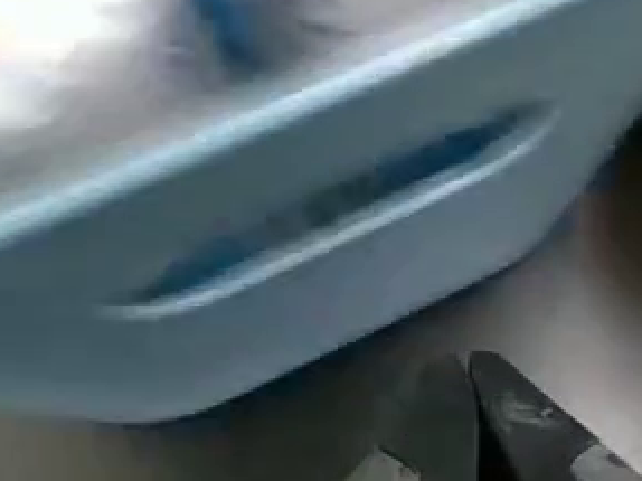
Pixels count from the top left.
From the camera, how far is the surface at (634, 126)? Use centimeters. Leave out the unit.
19
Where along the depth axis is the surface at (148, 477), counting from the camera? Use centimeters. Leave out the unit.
17
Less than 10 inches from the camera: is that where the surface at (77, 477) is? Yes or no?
yes
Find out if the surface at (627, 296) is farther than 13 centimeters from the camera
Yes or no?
yes
